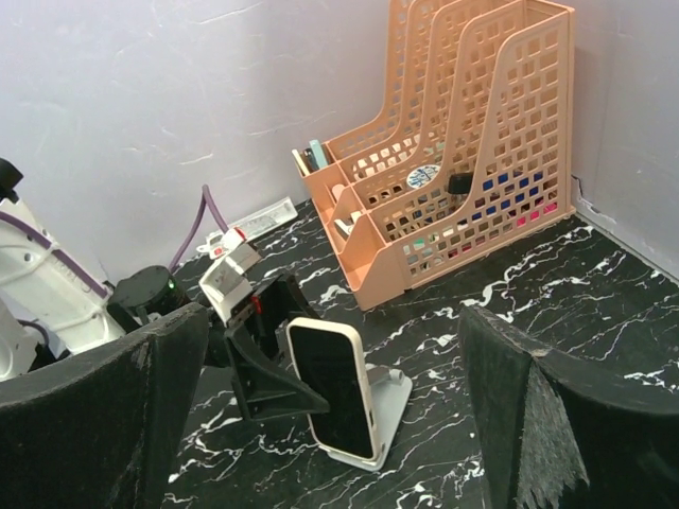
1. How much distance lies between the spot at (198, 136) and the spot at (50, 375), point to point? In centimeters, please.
75.6 cm
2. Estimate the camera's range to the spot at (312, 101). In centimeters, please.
81.4 cm
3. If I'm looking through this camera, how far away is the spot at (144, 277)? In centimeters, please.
47.5 cm
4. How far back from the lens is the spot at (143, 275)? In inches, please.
18.9 in
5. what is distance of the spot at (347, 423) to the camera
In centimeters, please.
43.5 cm
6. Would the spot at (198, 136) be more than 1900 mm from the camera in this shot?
no
